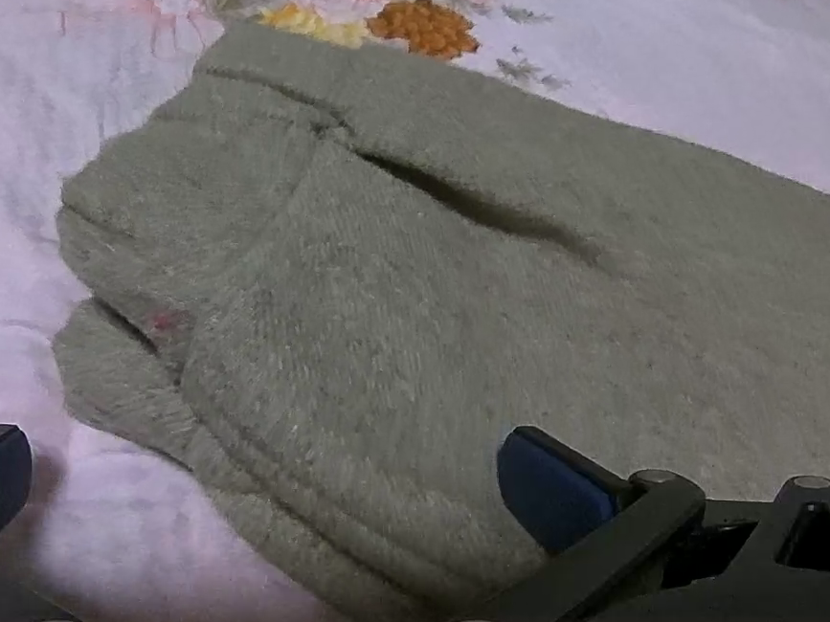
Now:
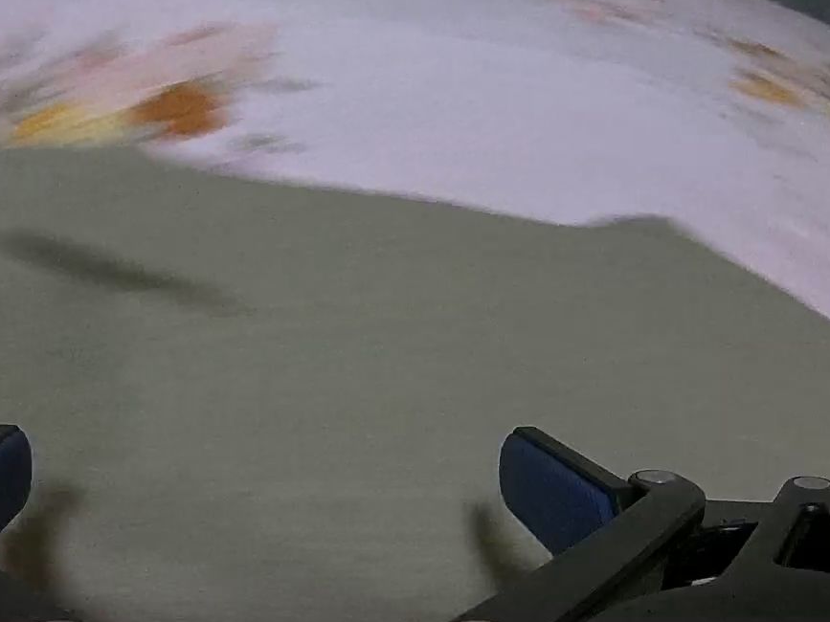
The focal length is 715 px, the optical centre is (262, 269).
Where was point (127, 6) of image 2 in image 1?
out of view
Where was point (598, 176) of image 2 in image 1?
[824, 148]
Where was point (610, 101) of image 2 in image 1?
[808, 72]
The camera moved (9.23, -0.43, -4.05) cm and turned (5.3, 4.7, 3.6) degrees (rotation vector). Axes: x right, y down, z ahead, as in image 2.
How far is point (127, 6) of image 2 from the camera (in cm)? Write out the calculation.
Same point in image 1: out of view, so can't triangulate
Depth ≈ 52.1 cm
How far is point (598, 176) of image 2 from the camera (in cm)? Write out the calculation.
Same point in image 1: (824, 148)
Lens distortion: too large to triangulate
Depth ≈ 37.6 cm
